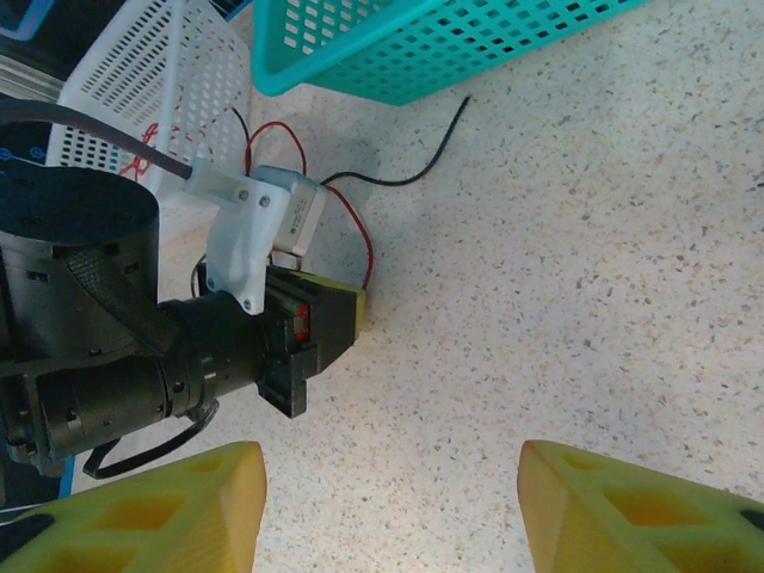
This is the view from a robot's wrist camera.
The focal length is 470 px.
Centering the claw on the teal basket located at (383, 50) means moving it 2 mm left and 78 mm up.
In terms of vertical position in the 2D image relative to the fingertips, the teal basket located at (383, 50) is further up.
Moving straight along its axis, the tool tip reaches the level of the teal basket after 228 mm.
